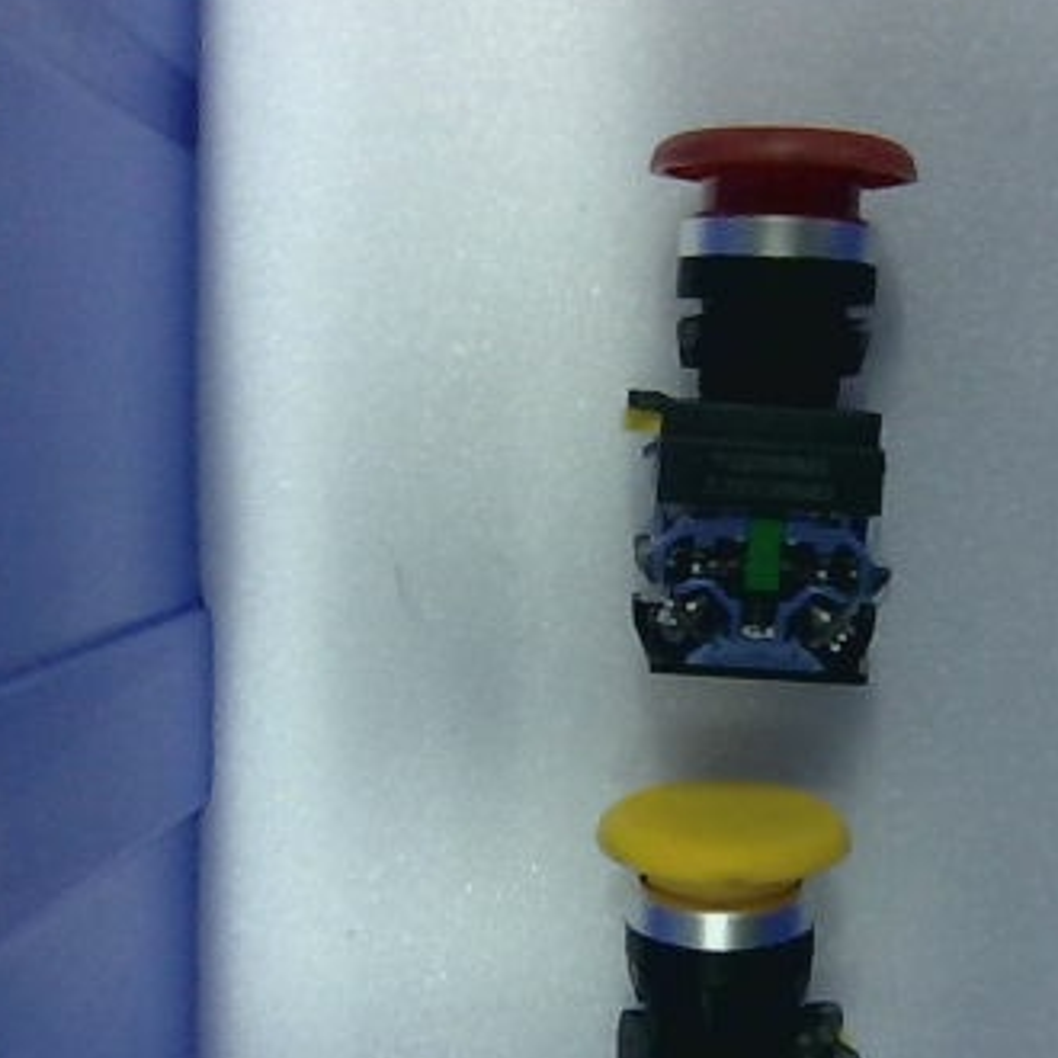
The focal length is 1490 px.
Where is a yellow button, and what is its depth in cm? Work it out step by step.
Location: (713, 841)
Edges: (604, 846), (848, 846)
Span in pixels = 848 − 604 = 244 px
Physical span ≈ 3.7 cm
Distance from the camera = focal length × physical span / span in pixels = 1490 × 3.7 / 244 = 22.6 cm
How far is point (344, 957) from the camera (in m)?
0.251
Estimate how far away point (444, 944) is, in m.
0.251
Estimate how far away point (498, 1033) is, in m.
0.253
